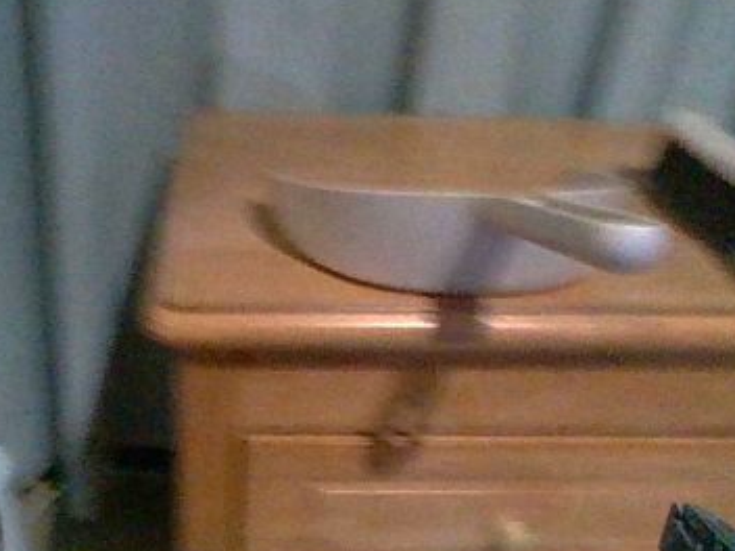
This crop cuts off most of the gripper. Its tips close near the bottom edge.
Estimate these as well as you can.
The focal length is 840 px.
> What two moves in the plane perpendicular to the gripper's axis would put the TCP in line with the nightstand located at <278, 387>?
Right 0.5cm, then down 19.6cm.
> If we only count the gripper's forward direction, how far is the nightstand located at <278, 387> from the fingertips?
33.9cm.
